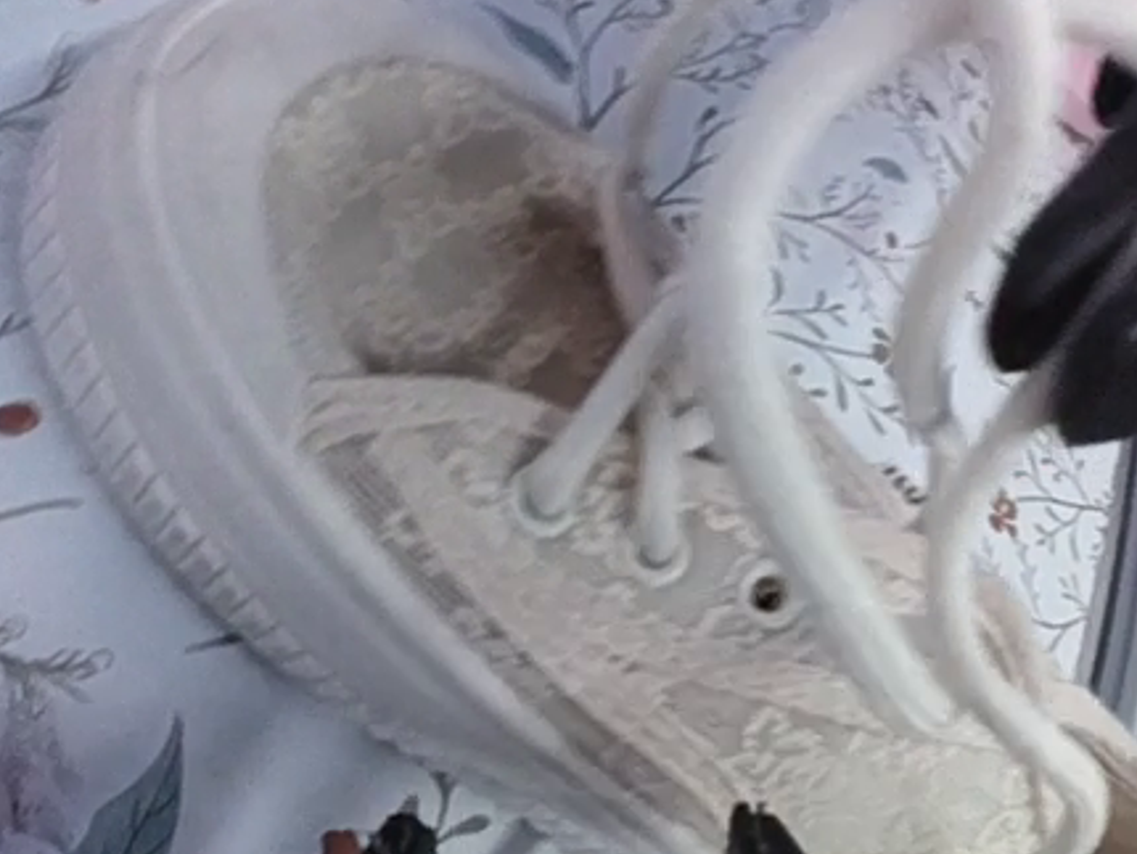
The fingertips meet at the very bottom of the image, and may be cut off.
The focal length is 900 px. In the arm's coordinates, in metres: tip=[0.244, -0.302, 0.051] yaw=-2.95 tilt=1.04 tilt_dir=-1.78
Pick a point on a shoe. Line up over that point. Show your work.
Shoe: at (350, 162)
Where the gripper would land: (417, 838)
Gap right in the image ≈ -0.037 m
Gap up in the image ≈ 0.084 m
Image right, in the arm's axes = (cos(yaw), sin(yaw)) = (cos(-2.95), sin(-2.95)) = (-0.982, -0.190)
Image up, in the arm's axes = (-sin(yaw), cos(yaw)) = (0.190, -0.982)
Move = gap right · image right + gap up · image up = -0.037 · (-0.982, -0.190) + 0.084 · (0.190, -0.982) = (0.052, -0.075) m
New position = tip + move = (0.244, -0.302) + (0.052, -0.075) = (0.296, -0.377) m
Distance to move = √(0.052² + (-0.075)²) = 0.091 m
Lined up already (within 0.02 m)? 0.091 ≥ 0.02, so no
